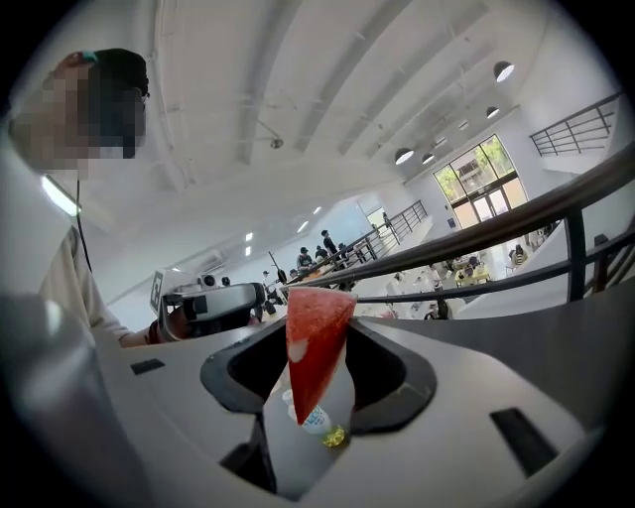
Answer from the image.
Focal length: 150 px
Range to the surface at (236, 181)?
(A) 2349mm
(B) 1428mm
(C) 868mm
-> (A) 2349mm
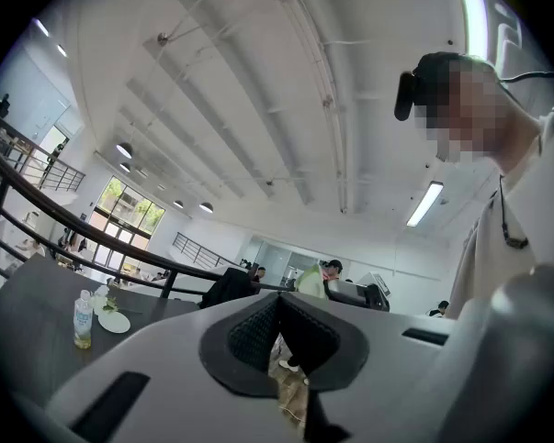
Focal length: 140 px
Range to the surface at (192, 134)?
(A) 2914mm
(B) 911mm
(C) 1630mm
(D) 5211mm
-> (A) 2914mm
